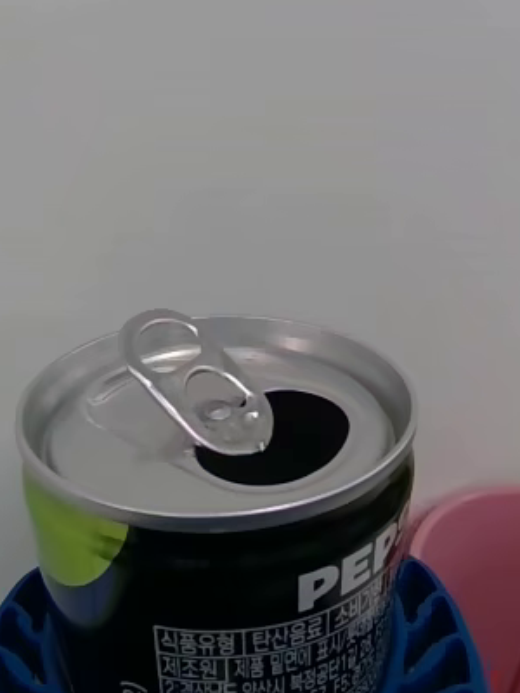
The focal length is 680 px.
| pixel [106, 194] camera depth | 17.3 cm |
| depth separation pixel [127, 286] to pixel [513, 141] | 6.4 cm |
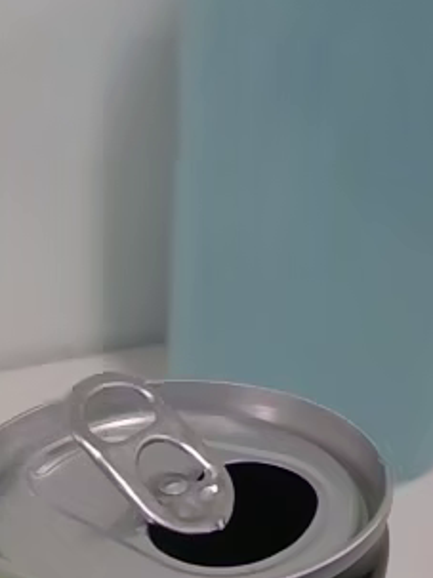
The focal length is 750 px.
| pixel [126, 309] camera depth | 43.4 cm |
